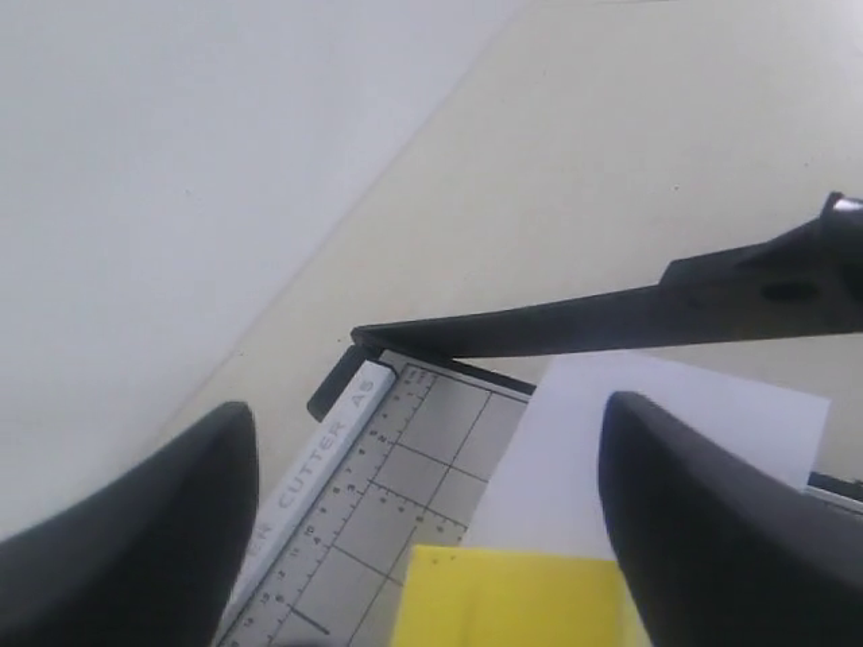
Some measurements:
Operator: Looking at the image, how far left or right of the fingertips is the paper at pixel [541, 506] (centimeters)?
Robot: right: 4.2 centimeters
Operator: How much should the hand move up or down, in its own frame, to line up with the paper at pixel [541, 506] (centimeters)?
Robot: down: 9.7 centimeters
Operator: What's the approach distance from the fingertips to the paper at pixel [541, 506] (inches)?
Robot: 4.5 inches
